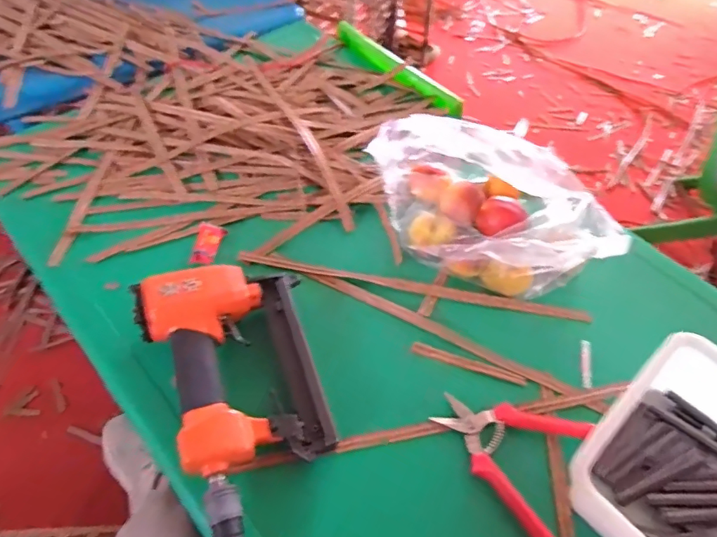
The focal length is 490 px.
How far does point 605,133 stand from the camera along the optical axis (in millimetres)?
1512

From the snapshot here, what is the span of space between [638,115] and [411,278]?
1.39 meters

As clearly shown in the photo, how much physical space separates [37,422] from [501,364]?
86.0 cm

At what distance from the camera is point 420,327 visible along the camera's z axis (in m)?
0.53

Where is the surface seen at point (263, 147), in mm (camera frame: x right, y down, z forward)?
(-125, -159, 649)

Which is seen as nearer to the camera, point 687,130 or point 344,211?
point 344,211

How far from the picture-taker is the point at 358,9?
51.24 inches

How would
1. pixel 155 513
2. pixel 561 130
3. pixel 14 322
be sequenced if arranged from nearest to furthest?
1. pixel 155 513
2. pixel 14 322
3. pixel 561 130

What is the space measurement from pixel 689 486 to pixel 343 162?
1.659 ft

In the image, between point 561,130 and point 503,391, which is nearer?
point 503,391

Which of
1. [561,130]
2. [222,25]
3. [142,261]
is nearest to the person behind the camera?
[142,261]

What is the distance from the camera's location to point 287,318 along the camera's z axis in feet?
1.62

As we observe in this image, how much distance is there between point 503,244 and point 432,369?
0.489ft

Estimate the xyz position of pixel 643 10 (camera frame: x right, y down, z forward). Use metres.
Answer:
(1.149, -1.043, 1.986)

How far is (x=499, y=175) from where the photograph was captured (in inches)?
22.79

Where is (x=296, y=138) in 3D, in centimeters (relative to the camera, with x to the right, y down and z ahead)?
(-8.3, -17.3, 65.4)

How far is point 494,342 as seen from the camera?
1.727ft

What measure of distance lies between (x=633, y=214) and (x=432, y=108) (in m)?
0.86

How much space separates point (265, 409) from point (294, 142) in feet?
1.18

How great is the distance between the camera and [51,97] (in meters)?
0.71

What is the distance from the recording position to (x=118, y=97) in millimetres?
704

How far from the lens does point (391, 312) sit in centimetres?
53.2

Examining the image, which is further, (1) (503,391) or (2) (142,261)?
(2) (142,261)
